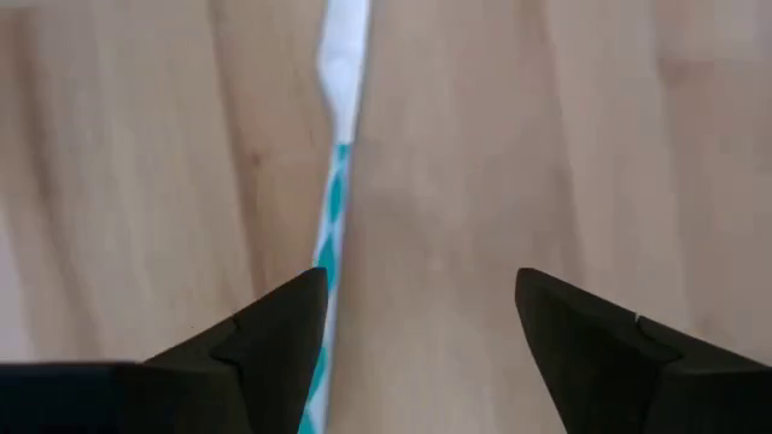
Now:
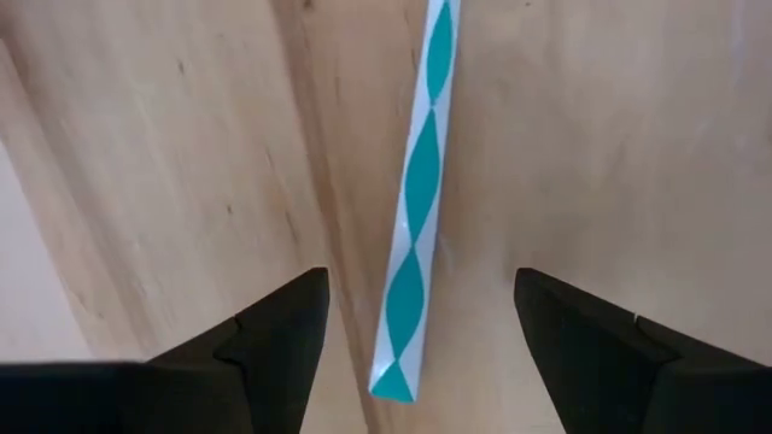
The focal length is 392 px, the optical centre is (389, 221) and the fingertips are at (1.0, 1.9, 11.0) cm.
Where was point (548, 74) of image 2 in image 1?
[405, 208]
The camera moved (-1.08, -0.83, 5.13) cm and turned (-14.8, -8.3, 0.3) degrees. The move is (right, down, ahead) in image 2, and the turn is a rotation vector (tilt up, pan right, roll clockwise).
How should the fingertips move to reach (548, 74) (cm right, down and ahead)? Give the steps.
In image 1: (405, 208)
Lens distortion: small
With the camera's turn undone = (405, 208) rotated by (14.8, 8.3, -0.3) degrees = (465, 102)
Shift in x = 465 - 548 = -83 px
Pixels from centre = 465 - 389 = 76 px
Depth = (focal length · move right - pixels from centre · move ahead) / shift = (392 · (-1.08) - 76 · 5.13) / (-83) = (-423.36 - 389.88) / (-83) = -813.24 / (-83) = 9.8 cm
Right of the camera = (x - centre x) · depth / focal length = (548 - 389) · 9.8 / 392 = 4.0 cm
Down from the camera = (y - centre y) · depth / focal length = (74 - 221) · 9.8 / 392 = -3.7 cm
Offset = (right, down, depth) - fingertips = (4.0, -3.7, 9.8) - (1.0, 1.9, 11.0) = (3.0, -5.6, -1.2) cm
Would closing now pinch that exact spot? no
